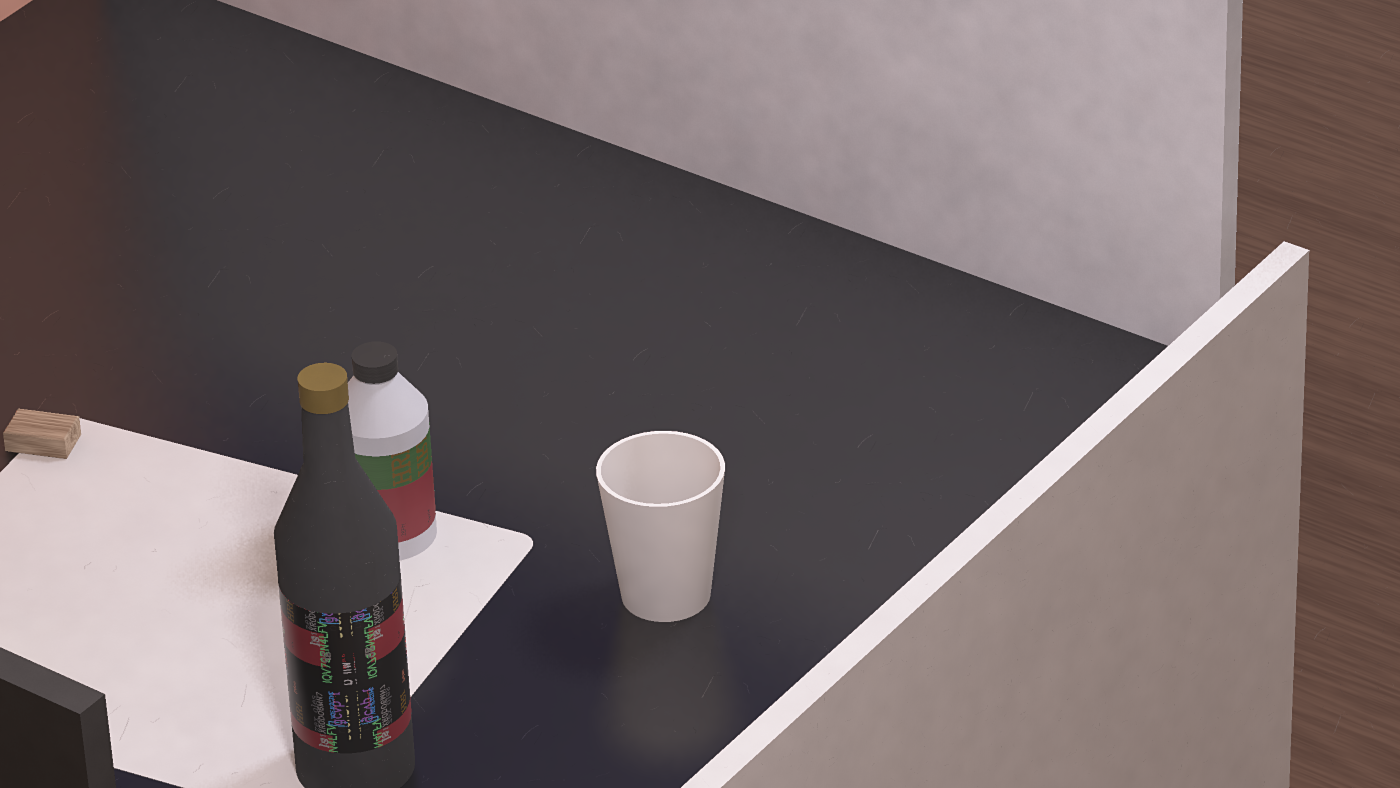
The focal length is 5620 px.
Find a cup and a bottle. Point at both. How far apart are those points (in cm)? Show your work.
Cup: at (662, 520), depth ≈ 362.1 cm
Bottle: at (342, 606), depth ≈ 345.0 cm
Offset across the image ≈ 20.1 cm
Depth offset = 362.1 − 345.0 = 17.1 cm
Distance = √(offset across the image² + depth offset²) = √(20.1² + 17.1²) = 26.4 cm
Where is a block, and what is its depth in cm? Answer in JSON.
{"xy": [42, 433], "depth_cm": 384.9}
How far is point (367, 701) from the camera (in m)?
3.496
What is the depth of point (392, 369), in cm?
368.4
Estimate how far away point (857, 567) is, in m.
3.724
